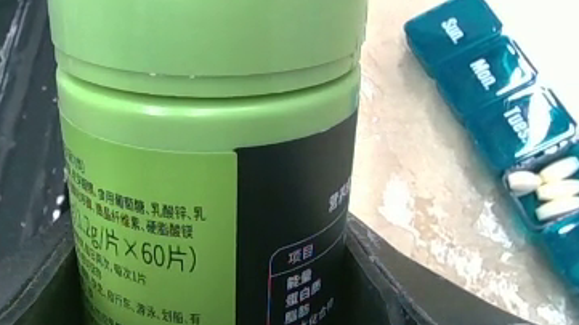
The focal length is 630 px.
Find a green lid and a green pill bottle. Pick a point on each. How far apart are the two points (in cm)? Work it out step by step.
Green lid: at (183, 7), depth ≈ 7.6 cm
Green pill bottle: at (209, 39), depth ≈ 7.7 cm
Gap across the image ≈ 0.5 cm
Depth gap = 7.7 - 7.6 = 0.1 cm
Total distance = √(gap across the image² + depth gap²) = √(0.5² + 0.1²) = 0.5 cm
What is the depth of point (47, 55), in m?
0.392
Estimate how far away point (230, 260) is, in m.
0.090
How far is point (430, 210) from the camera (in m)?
0.295
